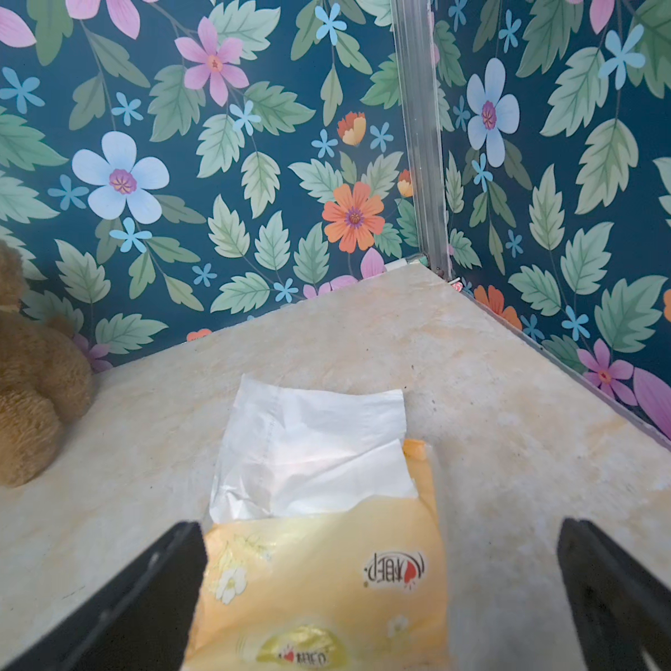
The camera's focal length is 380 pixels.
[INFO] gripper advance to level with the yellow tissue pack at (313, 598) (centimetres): 2.9
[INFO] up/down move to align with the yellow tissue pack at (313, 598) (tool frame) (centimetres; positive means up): -7.0
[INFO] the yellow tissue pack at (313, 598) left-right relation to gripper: left
